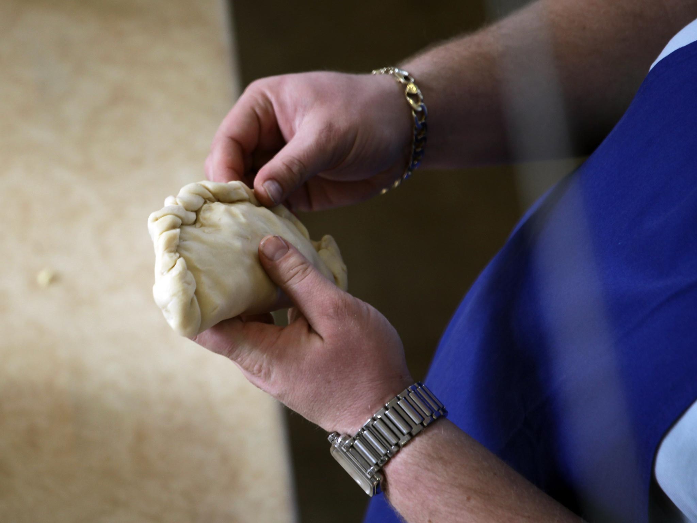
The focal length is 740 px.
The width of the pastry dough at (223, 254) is 10.9 cm.
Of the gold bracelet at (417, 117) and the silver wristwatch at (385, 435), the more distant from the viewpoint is the gold bracelet.
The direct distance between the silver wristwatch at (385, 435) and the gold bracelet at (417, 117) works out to 26.1 cm.
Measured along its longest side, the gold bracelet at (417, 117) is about 8.0 cm.
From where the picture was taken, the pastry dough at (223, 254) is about 44.9 cm away.
